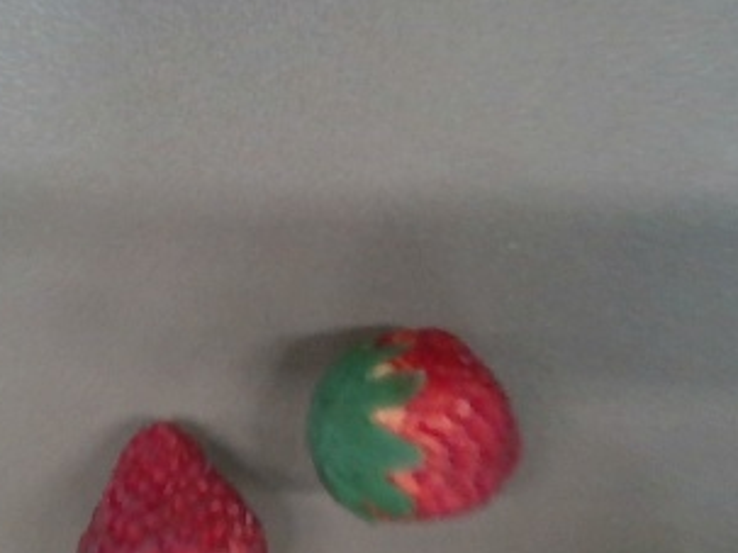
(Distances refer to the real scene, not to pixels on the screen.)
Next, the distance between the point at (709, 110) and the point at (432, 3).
4.8 cm

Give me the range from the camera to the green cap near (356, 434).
14.0 cm

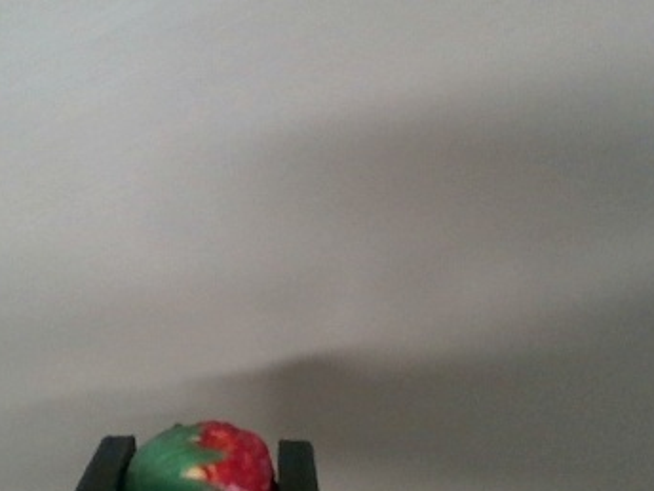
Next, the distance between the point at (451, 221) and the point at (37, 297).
11.7 cm

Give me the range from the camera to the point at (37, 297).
20.3 cm

